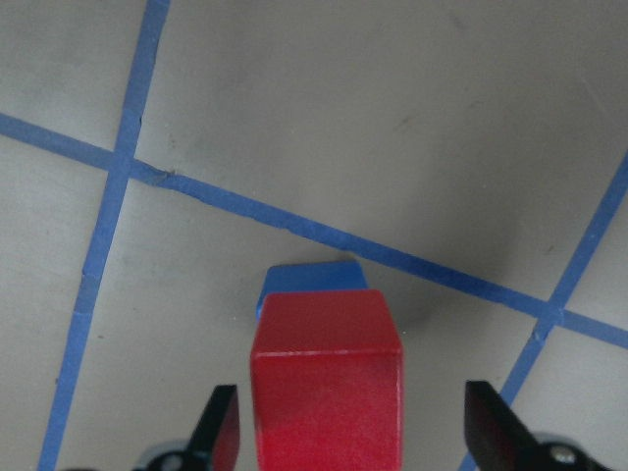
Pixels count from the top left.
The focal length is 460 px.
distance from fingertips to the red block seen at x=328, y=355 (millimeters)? Approximately 30 millimeters.
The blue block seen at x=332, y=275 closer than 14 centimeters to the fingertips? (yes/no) Yes
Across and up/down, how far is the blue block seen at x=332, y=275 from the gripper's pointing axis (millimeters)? Left by 4 millimeters and up by 32 millimeters.
